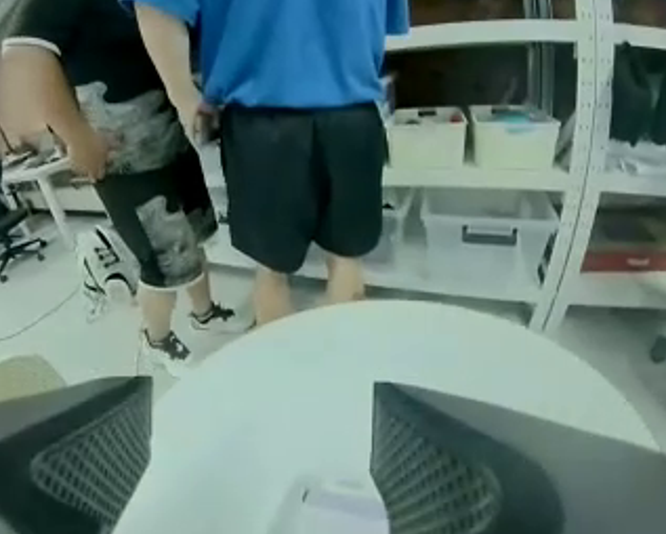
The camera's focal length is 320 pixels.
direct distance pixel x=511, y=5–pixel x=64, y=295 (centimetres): 290.1
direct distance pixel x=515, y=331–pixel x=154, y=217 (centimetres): 82.1
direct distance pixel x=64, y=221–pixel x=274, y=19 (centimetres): 265.8
